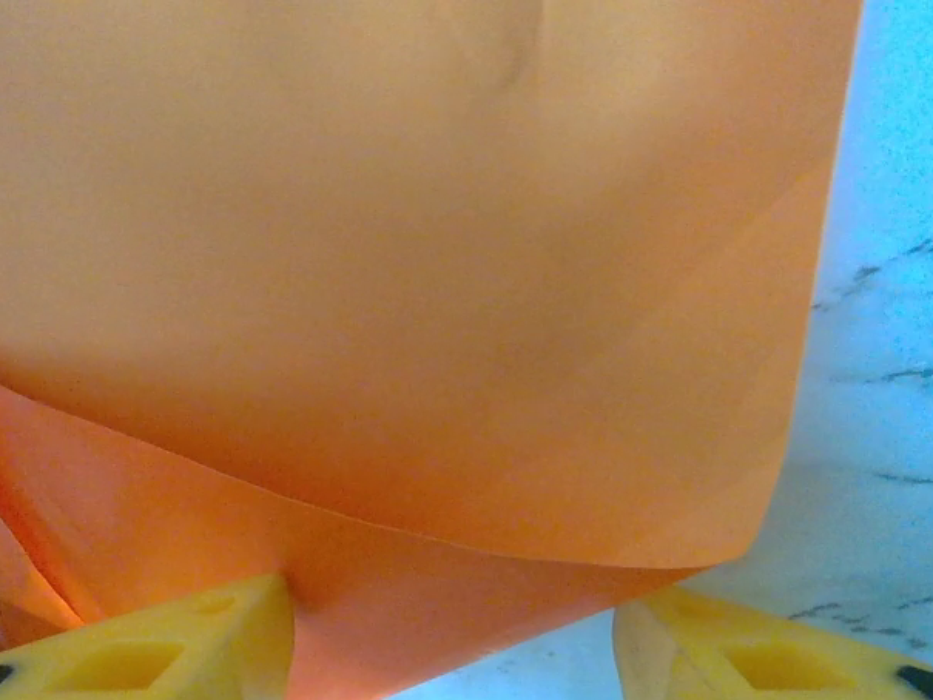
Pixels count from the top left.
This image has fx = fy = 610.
### Quick one: fingertip distance to the paper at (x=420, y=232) (cm)? A rough figure will do. Tell me briefly.
The distance separating the paper from the fingertips is 6cm.

